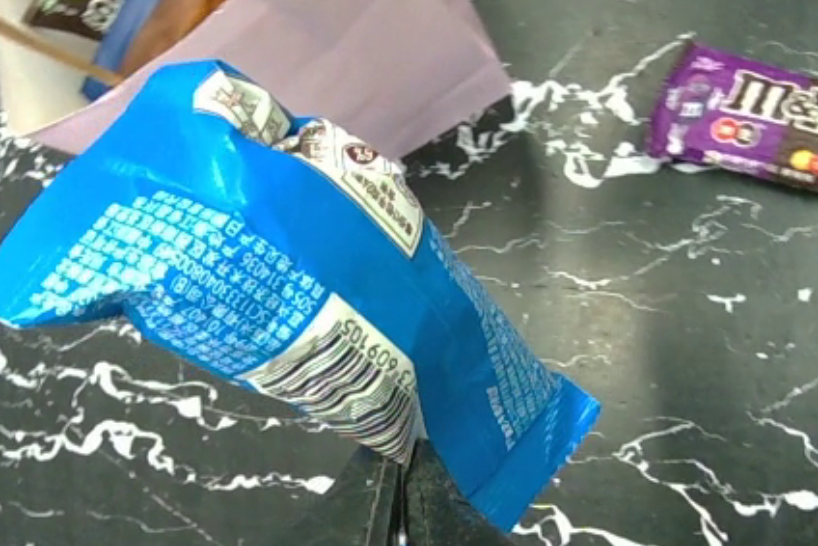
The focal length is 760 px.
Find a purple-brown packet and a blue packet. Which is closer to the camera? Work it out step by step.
Purple-brown packet: pixel (755, 118), depth: about 34.2 cm
Blue packet: pixel (269, 249), depth: about 9.9 cm
Compare the depths: 9.9 < 34.2
Closer: blue packet
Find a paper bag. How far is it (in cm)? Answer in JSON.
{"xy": [355, 26], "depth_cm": 28.8}
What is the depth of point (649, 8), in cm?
38.1
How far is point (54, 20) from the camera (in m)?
0.300
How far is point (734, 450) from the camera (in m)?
0.366
